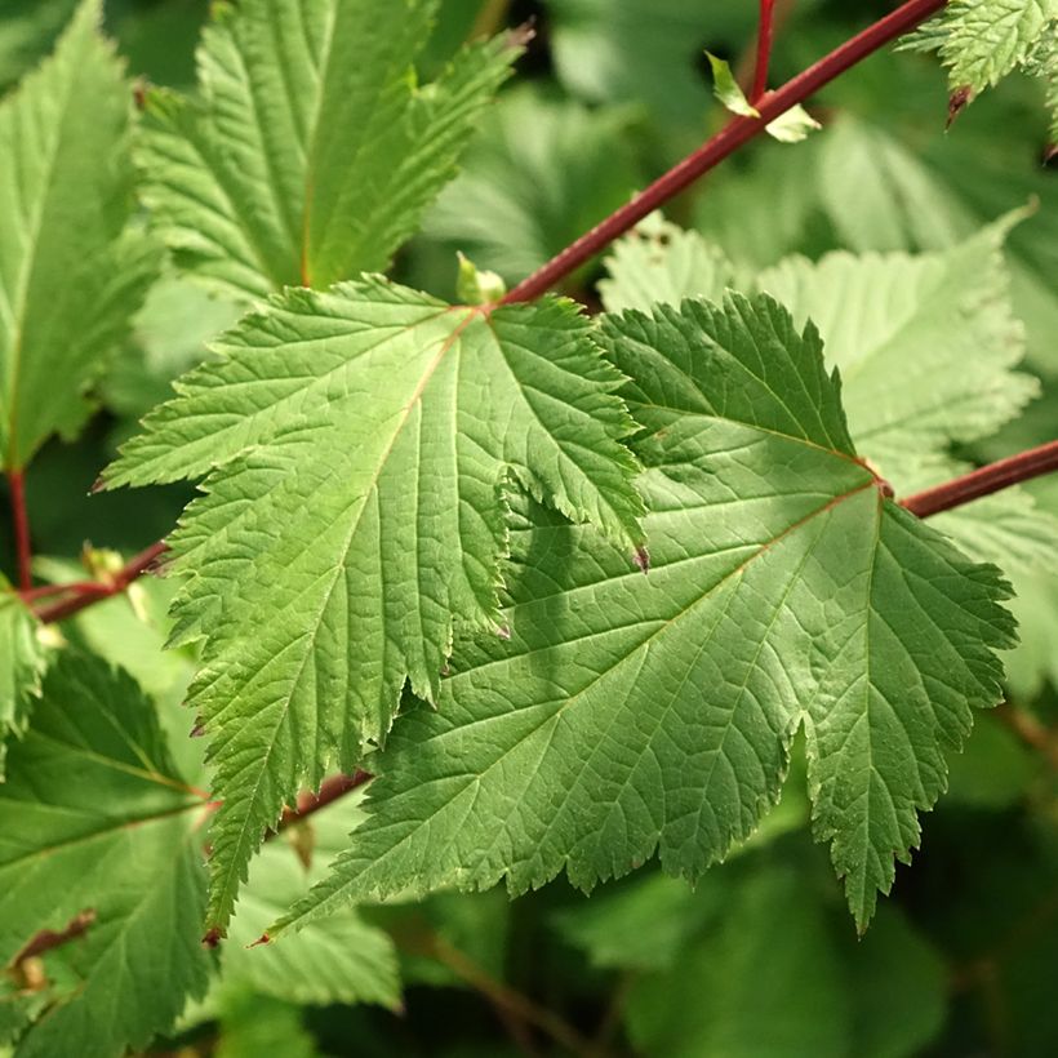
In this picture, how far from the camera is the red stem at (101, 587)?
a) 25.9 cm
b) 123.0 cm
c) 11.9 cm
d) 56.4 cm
a)
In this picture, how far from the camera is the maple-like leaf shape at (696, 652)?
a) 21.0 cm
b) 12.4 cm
a)
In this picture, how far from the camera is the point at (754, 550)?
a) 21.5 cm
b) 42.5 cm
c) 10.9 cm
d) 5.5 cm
a)
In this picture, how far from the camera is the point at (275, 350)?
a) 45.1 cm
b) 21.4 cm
b)
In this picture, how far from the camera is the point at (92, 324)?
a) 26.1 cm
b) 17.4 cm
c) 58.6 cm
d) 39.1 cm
a)
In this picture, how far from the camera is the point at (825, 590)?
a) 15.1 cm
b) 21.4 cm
b)
